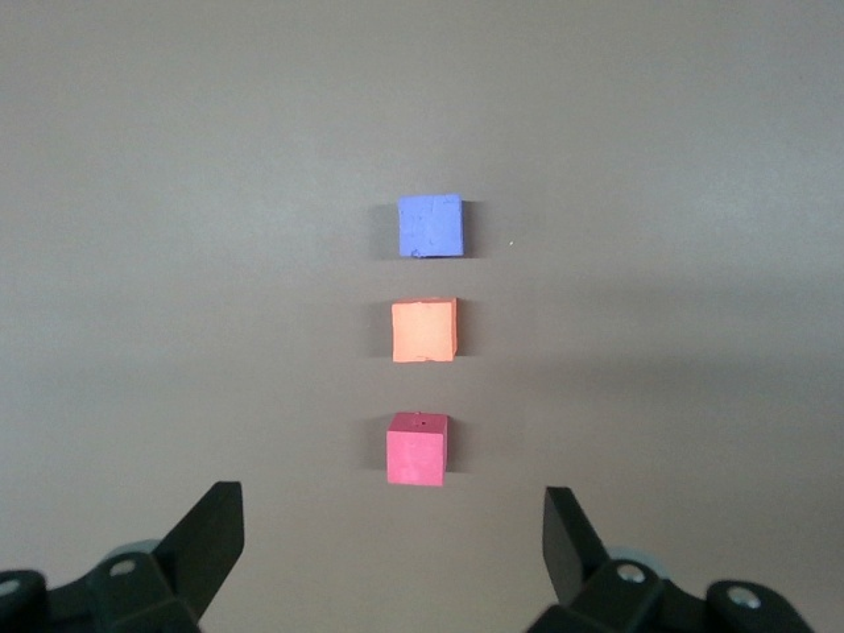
[request] Check whether the end effector's approach axis comes within 50 mm of the pinkish-red cube at (418, 450). (yes/no)
[reply] no
[request] Are the gripper and the orange block aligned to within 38 mm? (yes/no)
[reply] yes
[request] Relative to the claw's center line in the wrist camera, how far up or down is the purple-blue cube at (431, 226)?
[reply] up by 126 mm
[request] teleop check: sideways distance from claw to the purple-blue cube at (431, 226)?
[reply] right by 15 mm
[request] How far into the scene is the purple-blue cube at (431, 226), counting from the camera?
[reply] about 504 mm
